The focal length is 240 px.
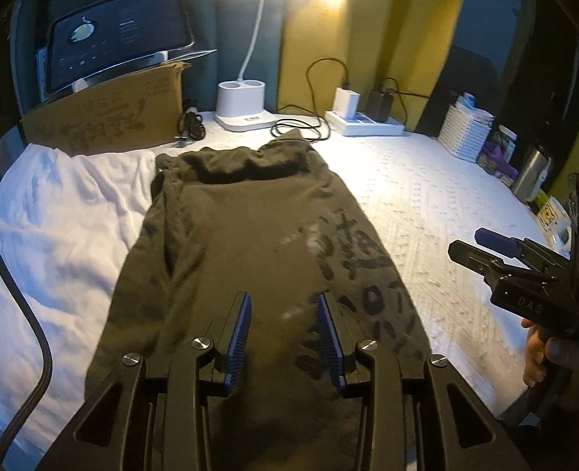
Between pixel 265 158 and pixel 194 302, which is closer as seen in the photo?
pixel 194 302

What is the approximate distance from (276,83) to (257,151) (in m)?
0.222

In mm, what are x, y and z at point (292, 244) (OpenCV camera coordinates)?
(3, 7, 193)

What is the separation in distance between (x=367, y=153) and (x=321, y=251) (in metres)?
0.266

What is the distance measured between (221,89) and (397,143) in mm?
359

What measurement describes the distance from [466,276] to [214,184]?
1.019 ft

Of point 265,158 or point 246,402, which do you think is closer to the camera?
point 246,402

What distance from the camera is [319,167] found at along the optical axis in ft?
0.883

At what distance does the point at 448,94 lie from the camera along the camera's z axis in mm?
399

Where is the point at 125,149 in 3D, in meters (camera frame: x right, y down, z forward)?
(-0.248, -0.133, 0.281)

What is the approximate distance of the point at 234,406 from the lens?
10.5cm

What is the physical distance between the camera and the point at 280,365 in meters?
0.125

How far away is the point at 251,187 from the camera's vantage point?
245 mm

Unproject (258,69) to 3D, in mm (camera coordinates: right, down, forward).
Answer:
(-56, -307, 359)

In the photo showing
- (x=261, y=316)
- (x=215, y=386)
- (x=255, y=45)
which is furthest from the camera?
(x=255, y=45)

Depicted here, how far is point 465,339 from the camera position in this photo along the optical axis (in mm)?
172

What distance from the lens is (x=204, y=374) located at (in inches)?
2.55

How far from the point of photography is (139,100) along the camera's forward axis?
0.794 feet

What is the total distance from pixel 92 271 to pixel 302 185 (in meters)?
0.222

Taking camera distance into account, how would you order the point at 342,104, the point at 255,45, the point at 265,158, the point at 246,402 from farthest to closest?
the point at 342,104
the point at 255,45
the point at 265,158
the point at 246,402

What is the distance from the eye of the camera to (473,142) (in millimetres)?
424

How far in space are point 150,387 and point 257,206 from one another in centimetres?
18.3

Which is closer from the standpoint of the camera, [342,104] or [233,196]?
[233,196]
